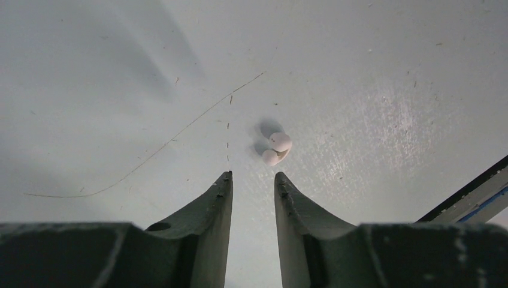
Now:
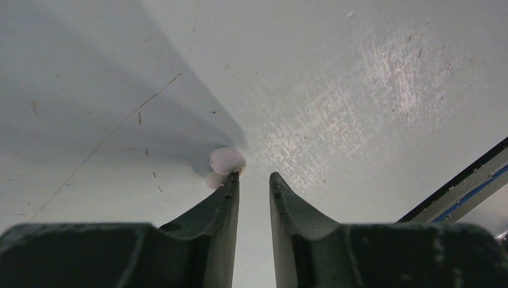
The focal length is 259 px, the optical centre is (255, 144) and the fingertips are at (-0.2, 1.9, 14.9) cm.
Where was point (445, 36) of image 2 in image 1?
[433, 75]
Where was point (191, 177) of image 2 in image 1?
[251, 152]
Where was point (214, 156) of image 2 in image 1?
[273, 137]
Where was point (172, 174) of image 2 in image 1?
[239, 146]
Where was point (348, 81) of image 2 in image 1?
[365, 97]
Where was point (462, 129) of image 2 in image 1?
[450, 154]
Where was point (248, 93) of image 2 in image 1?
[300, 94]
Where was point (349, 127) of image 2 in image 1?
[363, 134]
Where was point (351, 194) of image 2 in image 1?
[360, 196]
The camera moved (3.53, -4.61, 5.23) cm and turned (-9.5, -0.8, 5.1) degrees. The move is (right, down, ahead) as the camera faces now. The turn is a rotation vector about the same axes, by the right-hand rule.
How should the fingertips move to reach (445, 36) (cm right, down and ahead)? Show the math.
In image 1: (433, 75)
Lens distortion: small
With the camera's turn undone = (433, 75) rotated by (9.5, 0.8, -5.1) degrees = (441, 8)
Shift in y = 8 − 36 = -28 px
Pixels from centre = 8 − 144 = -136 px
Depth = (focal length × move down − pixels from centre × move ahead) / shift = (259 × (-4.61) − (-136) × 5.23) / (-28) = (-1193.99 − (-711.28)) / (-28) = -482.71 / (-28) = 17.2 cm
Right of the camera ≈ 12.8 cm
Down from the camera ≈ -7.2 cm
From the fingertips = (right, down, depth) − fingertips = (12.8, -7.2, 17.2) − (-0.2, 1.9, 14.9) = (13.0, -9.1, 2.3) cm
Between the fingers? no
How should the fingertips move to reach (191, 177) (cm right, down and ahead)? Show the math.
In image 1: (251, 152)
Lens distortion: small
With the camera's turn undone = (251, 152) rotated by (9.5, 0.8, -5.1) degrees = (253, 109)
Shift in y = 109 − 177 = -68 px
Pixels from centre = 109 − 144 = -35 px
Depth = (focal length × move down − pixels from centre × move ahead) / shift = (259 × (-4.61) − (-35) × 5.23) / (-68) = (-1193.99 − (-183.05)) / (-68) = -1010.94 / (-68) = 14.9 cm
Right of the camera = (x − centre x) × depth / focal length = (191 − 255) × 14.9 / 259 = -3.7 cm
Down from the camera = (y − centre y) × depth / focal length = (177 − 144) × 14.9 / 259 = 1.9 cm
From the fingertips = (right, down, depth) − fingertips = (-3.7, 1.9, 14.9) − (-0.2, 1.9, 14.9) = (-3.5, 0.0, 0.0) cm
Between the fingers? maybe
